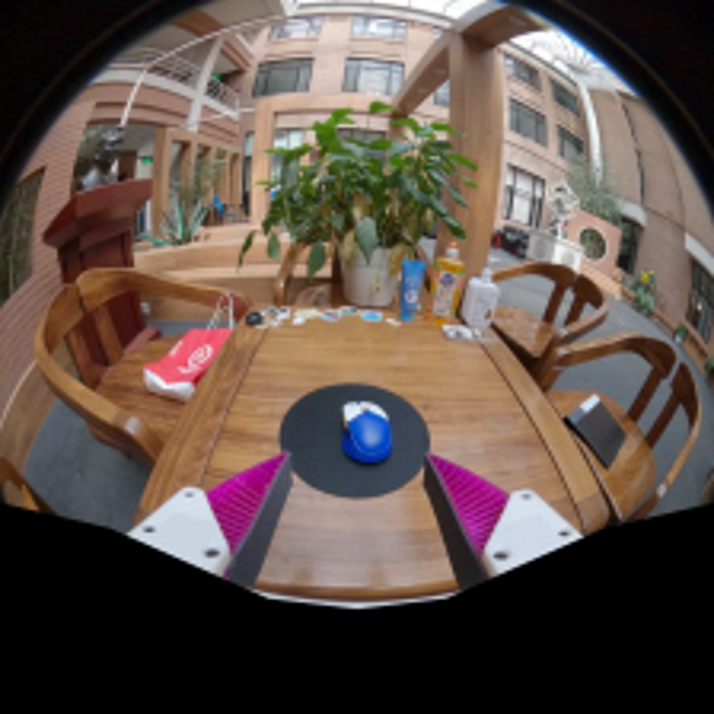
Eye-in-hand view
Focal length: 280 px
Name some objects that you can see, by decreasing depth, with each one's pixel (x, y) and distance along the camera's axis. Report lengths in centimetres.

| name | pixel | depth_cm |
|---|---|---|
| wooden chair | [320, 294] | 131.9 |
| wooden chair | [530, 336] | 112.2 |
| green potted plant | [364, 151] | 79.9 |
| blue tube | [409, 298] | 69.3 |
| white pump bottle | [479, 304] | 69.2 |
| red paper bag | [183, 368] | 68.3 |
| yellow bottle | [447, 269] | 64.3 |
| black round mouse pad | [310, 428] | 38.9 |

